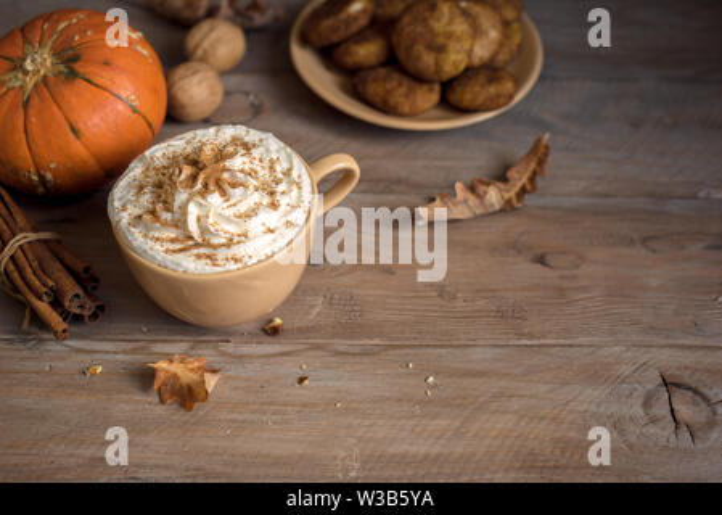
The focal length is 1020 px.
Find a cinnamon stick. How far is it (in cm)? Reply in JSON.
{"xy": [69, 259], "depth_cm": 56.3}
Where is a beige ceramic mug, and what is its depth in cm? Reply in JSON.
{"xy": [248, 280], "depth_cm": 50.6}
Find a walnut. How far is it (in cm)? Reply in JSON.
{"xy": [193, 92], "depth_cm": 64.0}
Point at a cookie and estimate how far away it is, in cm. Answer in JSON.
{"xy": [396, 90], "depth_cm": 63.9}
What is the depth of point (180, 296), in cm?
51.3
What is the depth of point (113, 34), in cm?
59.3
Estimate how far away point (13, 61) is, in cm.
57.3
